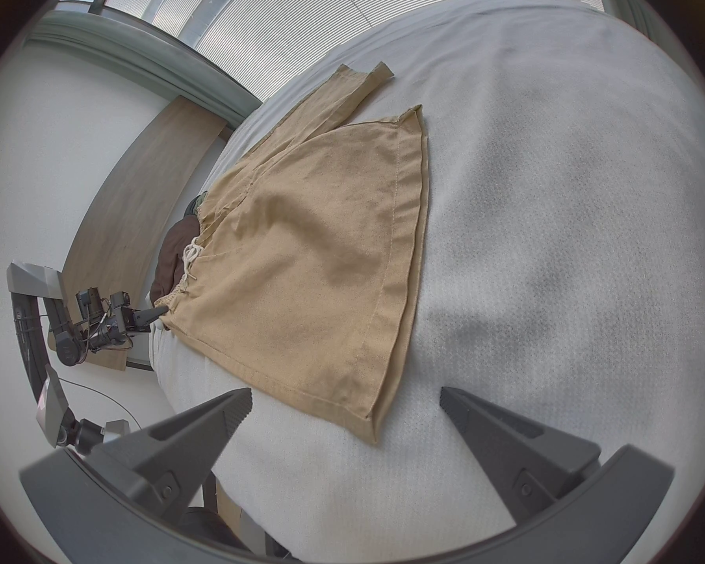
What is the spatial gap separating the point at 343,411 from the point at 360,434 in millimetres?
16

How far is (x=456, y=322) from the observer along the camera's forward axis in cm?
9.0

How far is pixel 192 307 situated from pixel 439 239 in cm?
30.2

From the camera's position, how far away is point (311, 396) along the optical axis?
0.118 m

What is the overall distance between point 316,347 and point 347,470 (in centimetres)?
7.9

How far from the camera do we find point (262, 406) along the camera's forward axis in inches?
5.69

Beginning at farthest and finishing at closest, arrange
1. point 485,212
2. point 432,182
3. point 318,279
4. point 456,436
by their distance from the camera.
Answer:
point 318,279 → point 432,182 → point 485,212 → point 456,436

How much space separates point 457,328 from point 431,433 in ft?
0.169

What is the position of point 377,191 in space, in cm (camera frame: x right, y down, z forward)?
(1.9, -6.7, 14.4)

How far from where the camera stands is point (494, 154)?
0.327 feet

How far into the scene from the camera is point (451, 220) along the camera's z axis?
107 mm

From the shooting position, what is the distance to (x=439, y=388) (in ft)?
0.275

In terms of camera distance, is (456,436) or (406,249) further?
(406,249)

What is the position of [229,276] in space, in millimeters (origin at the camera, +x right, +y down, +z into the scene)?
(-139, -7, 208)

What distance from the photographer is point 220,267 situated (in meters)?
0.234

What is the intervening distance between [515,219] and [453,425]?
10.4 centimetres

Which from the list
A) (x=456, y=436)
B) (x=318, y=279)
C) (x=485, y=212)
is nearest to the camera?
(x=456, y=436)

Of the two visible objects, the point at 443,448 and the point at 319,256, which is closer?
the point at 443,448

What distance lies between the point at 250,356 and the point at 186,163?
1263mm

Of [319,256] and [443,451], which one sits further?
[319,256]

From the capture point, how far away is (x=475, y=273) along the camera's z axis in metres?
0.091

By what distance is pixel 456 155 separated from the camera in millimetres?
116

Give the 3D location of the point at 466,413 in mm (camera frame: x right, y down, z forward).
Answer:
(44, 49, 62)
